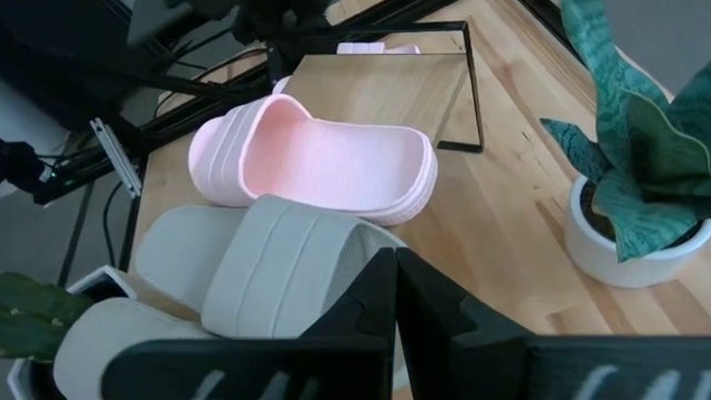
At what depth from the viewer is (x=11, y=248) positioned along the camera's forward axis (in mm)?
2318

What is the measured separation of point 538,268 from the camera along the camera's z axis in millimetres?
359

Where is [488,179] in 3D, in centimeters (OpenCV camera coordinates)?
(15.9, -2.4, 42.8)

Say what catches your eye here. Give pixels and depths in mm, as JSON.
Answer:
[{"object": "pink slide", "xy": [323, 155], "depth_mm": 294}]

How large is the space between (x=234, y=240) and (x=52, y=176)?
784 millimetres

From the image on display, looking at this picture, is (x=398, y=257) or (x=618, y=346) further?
(x=398, y=257)

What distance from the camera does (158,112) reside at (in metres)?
0.789

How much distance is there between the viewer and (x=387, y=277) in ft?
0.271

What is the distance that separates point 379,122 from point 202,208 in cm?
17.2

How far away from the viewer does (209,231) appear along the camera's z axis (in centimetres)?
28.6

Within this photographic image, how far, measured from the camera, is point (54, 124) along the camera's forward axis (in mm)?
2778

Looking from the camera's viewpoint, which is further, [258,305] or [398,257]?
[258,305]

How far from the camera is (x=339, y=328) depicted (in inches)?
2.38

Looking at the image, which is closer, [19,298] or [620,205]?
[620,205]

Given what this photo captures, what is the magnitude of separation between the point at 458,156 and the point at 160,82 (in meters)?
0.521

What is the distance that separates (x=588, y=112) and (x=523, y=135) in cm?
7.7

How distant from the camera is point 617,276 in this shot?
1.005ft

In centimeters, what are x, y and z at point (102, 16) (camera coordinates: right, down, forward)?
(-182.8, -132.7, 263.5)
